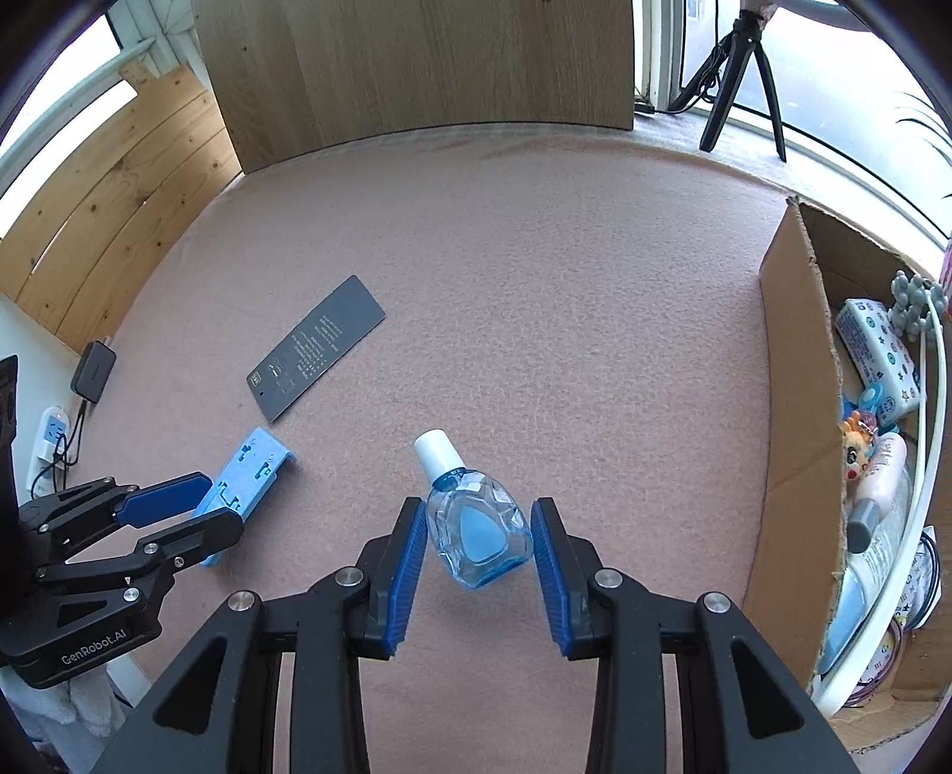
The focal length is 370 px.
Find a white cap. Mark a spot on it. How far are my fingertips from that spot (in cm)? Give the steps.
Where the fingertips would meet: at (480, 515), depth ≈ 12.9 cm
White cap: at (440, 451), depth ≈ 13.0 cm
Forward = object depth - fingertip depth = 13.0 - 12.9 = 0.1 cm
Right of the fingertips ≈ -1.4 cm
Down from the fingertips ≈ -2.3 cm
Total distance = √(forward² + right² + down²) = √(0.1² + (-1.4)² + (-2.3)²) = 2.7 cm
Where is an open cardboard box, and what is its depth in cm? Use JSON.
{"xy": [792, 417], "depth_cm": 11.5}
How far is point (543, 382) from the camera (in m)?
0.171
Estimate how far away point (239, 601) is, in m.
0.063
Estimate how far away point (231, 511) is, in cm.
13.2
